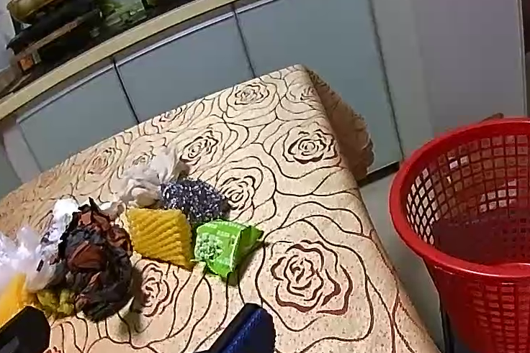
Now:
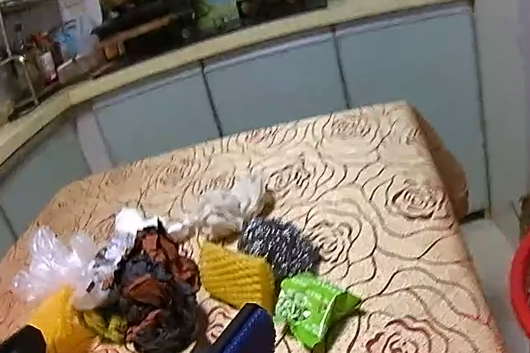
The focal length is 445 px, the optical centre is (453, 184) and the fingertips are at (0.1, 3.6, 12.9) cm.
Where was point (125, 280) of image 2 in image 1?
[68, 251]
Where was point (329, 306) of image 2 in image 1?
[236, 240]
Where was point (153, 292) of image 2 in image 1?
[92, 257]
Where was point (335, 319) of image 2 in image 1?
[243, 252]
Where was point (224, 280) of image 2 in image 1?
[150, 237]
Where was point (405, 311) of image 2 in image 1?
[301, 237]
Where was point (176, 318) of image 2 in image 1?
[114, 276]
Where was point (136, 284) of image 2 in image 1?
[77, 252]
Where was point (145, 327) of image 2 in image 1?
[89, 290]
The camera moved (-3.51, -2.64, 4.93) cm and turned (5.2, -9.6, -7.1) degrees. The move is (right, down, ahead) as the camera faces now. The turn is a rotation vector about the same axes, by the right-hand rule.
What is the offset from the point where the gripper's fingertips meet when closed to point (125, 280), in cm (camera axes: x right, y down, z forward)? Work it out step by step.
Same point in image 1: (68, 251)
Lens distortion: too large to triangulate
Estimated depth ~ 24.9 cm
Right of the camera ~ -23.5 cm
Down from the camera ~ 6.8 cm
From the fingertips = (right, down, depth) - fingertips = (-23.5, 6.8, 24.9) - (0.1, 3.6, 12.9) = (-23.6, 3.2, 12.0) cm
Between the fingers? no
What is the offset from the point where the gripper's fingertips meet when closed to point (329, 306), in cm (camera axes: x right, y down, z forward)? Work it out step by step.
Same point in image 1: (236, 240)
Lens distortion: too large to triangulate
Estimated depth ~ 27.1 cm
Right of the camera ~ -8.0 cm
Down from the camera ~ 7.9 cm
From the fingertips = (right, down, depth) - fingertips = (-8.0, 7.9, 27.1) - (0.1, 3.6, 12.9) = (-8.1, 4.3, 14.2) cm
Between the fingers? no
